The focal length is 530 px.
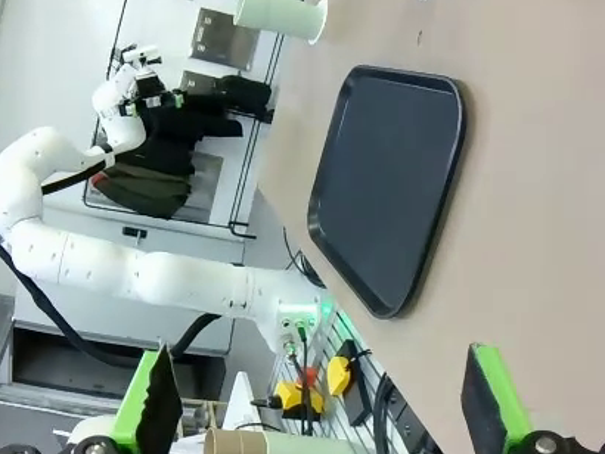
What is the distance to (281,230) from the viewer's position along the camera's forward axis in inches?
150.59

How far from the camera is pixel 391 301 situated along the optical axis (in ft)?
1.84

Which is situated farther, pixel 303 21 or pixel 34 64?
pixel 34 64

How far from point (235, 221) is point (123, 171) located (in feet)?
3.63

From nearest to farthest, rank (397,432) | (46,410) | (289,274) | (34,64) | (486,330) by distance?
1. (486,330)
2. (397,432)
3. (289,274)
4. (46,410)
5. (34,64)

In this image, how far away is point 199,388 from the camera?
17.108ft

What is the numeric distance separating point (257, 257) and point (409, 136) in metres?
3.76

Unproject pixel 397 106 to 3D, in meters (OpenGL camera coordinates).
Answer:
(0.114, 0.144, -0.623)

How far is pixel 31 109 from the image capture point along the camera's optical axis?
3.92 meters

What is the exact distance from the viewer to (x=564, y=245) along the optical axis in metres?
0.35

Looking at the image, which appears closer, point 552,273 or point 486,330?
point 552,273

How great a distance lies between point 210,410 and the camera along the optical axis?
359.3 cm

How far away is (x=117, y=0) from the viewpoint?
3.81m

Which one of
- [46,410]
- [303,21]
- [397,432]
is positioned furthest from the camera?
[46,410]

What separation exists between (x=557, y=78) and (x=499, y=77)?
78mm

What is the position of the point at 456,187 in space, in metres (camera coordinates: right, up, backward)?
(0.146, 0.037, -0.491)

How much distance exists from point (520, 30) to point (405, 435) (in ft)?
1.83

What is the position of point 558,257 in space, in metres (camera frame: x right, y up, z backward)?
(0.184, -0.023, -0.355)

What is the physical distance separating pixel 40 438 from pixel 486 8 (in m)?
3.68

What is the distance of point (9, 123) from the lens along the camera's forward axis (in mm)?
3911

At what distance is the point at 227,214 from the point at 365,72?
3.94m

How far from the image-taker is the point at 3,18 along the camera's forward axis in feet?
11.90

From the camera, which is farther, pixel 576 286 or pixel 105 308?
pixel 105 308
